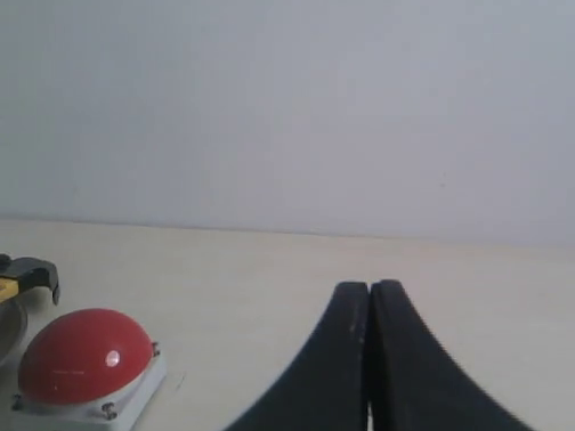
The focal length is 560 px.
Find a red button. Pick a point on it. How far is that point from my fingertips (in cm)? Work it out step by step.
Where the fingertips would meet: at (370, 321), depth ~ 12.0 cm
Red button: at (89, 352), depth ~ 40.1 cm
Forward = object depth - fingertip depth = 40.1 - 12.0 = 28.1 cm
Right of the fingertips ~ -19.5 cm
Down from the fingertips ~ 10.0 cm
Total distance = sqrt(forward**2 + right**2 + down**2) = sqrt(28.1**2 + (-19.5)**2 + 10.0**2) = 35.6 cm
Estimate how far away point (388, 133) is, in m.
0.674
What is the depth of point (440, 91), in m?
0.654
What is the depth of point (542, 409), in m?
0.457
